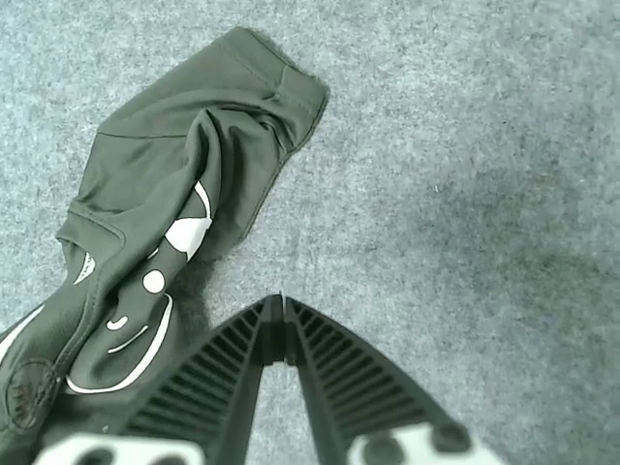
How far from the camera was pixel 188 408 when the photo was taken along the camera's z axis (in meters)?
0.089

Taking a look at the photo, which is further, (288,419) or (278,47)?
(278,47)

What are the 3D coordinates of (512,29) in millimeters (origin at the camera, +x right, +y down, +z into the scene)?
(114, -114, 245)

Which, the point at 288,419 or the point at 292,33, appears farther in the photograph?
the point at 292,33

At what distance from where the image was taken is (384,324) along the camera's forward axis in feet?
0.783

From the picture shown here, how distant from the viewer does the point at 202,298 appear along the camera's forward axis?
25.7 centimetres

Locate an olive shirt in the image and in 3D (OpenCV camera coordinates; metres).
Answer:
(175, 194), at (-0.067, -0.020, 0.220)

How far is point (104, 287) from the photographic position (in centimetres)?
20.0

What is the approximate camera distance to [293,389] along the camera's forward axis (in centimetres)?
24.3

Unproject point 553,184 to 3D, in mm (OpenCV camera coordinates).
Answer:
(130, -26, 232)

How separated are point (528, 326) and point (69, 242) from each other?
26.1 cm

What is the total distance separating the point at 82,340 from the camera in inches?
8.09

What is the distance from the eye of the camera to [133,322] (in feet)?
0.664

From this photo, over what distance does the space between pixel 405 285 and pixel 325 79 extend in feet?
0.420

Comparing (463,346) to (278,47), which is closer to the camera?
(463,346)

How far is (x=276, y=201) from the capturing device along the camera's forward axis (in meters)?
0.256

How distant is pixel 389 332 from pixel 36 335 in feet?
0.560

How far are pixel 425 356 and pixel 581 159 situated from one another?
0.434 feet
